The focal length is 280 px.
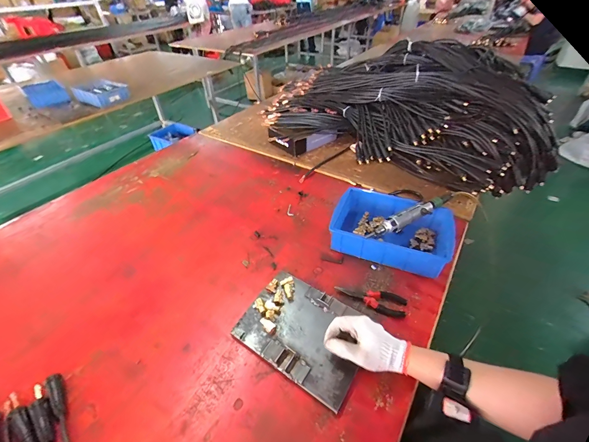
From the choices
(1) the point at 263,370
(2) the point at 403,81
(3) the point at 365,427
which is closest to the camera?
(3) the point at 365,427

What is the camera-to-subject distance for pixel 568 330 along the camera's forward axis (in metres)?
1.277

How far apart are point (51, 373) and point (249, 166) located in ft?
2.681

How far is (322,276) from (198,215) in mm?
441

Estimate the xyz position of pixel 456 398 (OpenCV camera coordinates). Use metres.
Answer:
(0.254, 0.279, 0.438)

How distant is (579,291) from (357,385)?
1.818 m

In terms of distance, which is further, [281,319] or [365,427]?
[281,319]

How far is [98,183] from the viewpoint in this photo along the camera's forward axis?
41.60 inches

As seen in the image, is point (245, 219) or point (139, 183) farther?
point (139, 183)

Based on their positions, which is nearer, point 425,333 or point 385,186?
point 425,333

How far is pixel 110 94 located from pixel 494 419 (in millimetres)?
2125

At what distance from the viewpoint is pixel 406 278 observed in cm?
69.1

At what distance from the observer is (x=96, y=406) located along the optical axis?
0.495 m

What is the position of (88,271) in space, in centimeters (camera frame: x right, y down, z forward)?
(-52.3, 12.8, 70.7)

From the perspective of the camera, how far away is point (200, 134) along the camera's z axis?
1.323 m

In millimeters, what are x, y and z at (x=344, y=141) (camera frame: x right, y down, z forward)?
(219, -346, 1218)

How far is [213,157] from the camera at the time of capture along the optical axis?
117.2 centimetres

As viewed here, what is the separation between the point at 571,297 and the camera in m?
1.537

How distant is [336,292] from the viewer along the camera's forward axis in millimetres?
657

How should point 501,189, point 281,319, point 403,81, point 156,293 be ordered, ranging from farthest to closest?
point 403,81, point 501,189, point 156,293, point 281,319

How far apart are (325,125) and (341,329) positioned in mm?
925

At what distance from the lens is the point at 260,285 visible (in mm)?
686

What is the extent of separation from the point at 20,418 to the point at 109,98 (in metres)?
1.672
